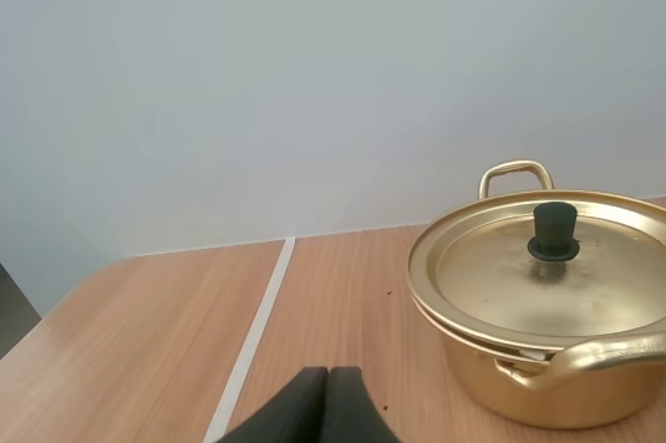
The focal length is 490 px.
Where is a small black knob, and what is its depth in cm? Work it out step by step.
Pixel: (553, 244)
Edge pixels: (553, 202), (553, 260)
Size in pixels = 260 − 202 = 58 px
Real size ≈ 3.2 cm
Distance = focal length × real size ÷ size in pixels = 490 × 3.2 ÷ 58 = 27.0 cm
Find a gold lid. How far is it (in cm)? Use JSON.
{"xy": [646, 273], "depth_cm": 25.3}
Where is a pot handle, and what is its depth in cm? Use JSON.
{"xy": [664, 351], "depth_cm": 18.1}
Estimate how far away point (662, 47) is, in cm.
39.8
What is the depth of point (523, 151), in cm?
45.1
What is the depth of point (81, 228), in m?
0.517
